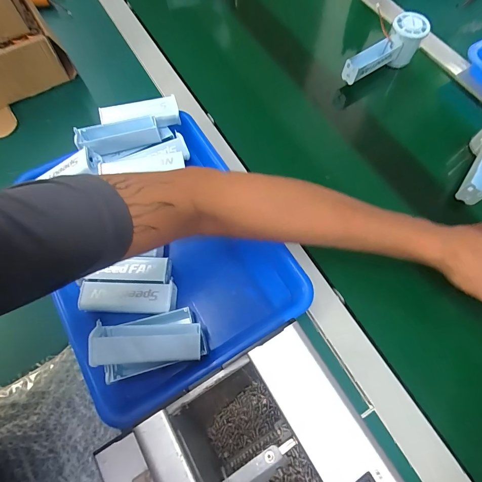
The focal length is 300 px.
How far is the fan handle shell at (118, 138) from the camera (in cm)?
39.0
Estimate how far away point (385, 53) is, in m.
0.454
